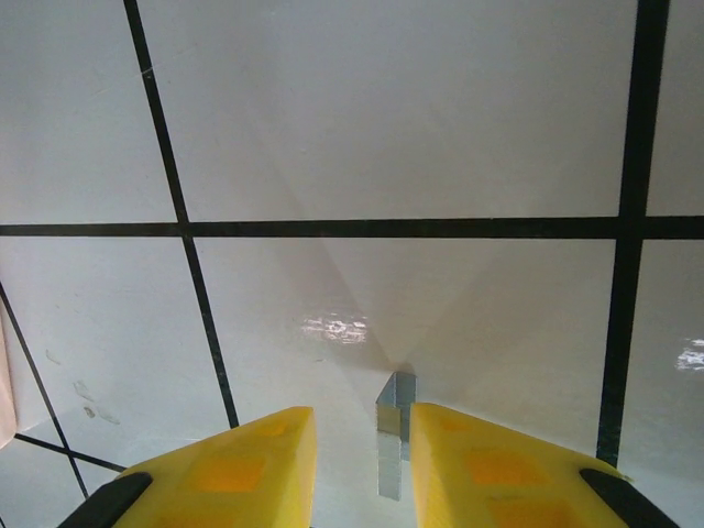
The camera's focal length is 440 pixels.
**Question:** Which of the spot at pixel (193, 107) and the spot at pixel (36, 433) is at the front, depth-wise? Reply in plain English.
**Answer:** I'd say the spot at pixel (193, 107).

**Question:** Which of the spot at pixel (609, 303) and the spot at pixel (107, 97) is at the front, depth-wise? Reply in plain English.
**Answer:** I'd say the spot at pixel (609, 303).

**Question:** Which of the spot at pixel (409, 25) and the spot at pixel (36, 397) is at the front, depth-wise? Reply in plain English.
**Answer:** I'd say the spot at pixel (409, 25).

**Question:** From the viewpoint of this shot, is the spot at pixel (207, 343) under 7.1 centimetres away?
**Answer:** No

